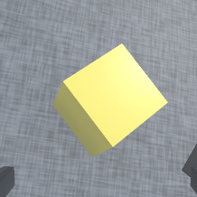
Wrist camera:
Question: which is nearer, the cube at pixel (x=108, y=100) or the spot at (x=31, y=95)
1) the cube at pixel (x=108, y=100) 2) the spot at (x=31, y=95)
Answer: 1) the cube at pixel (x=108, y=100)

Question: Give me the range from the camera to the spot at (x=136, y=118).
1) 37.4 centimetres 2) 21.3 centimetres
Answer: 2) 21.3 centimetres

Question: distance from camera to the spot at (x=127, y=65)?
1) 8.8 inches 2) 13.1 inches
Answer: 1) 8.8 inches

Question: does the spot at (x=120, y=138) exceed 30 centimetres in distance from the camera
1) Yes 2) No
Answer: 2) No

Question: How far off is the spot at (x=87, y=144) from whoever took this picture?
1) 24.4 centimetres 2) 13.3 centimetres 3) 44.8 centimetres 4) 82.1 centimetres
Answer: 1) 24.4 centimetres

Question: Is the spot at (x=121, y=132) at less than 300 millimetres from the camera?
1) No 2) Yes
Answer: 2) Yes

